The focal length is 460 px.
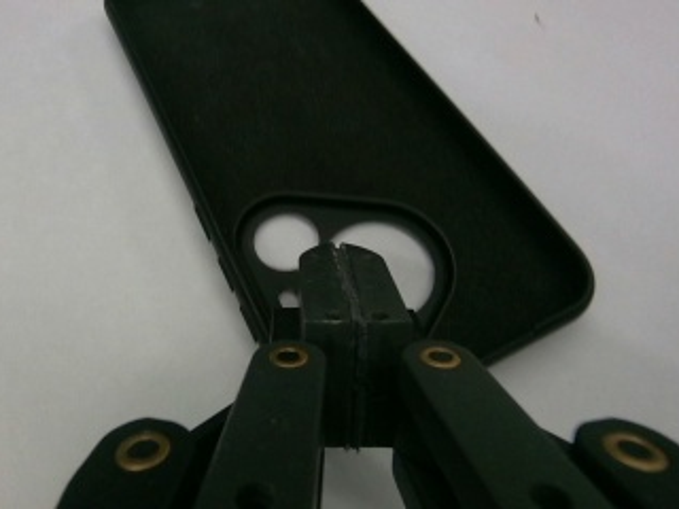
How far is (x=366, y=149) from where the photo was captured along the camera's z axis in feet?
0.453

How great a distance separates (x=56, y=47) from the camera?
0.149 meters

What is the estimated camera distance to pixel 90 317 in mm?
110

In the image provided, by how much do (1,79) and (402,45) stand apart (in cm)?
13.3

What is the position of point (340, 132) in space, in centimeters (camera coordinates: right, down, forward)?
(0.0, -3.7, 14.0)

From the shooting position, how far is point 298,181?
13.2cm

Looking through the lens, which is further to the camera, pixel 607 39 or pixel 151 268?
pixel 607 39

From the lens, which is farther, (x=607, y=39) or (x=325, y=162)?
(x=607, y=39)

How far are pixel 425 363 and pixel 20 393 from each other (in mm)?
95

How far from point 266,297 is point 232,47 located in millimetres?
92

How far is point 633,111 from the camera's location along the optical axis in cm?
15.3

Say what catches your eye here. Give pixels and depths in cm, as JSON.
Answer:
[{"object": "black phone case", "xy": [317, 138], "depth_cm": 13.9}]

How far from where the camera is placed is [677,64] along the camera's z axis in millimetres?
163

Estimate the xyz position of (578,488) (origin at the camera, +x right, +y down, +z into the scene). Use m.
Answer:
(0.023, 0.023, 0.046)

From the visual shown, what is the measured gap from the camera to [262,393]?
0.057 metres

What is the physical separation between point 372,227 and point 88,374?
0.080m

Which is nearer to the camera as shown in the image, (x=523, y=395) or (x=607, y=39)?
(x=523, y=395)

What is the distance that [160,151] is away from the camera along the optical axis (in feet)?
0.437
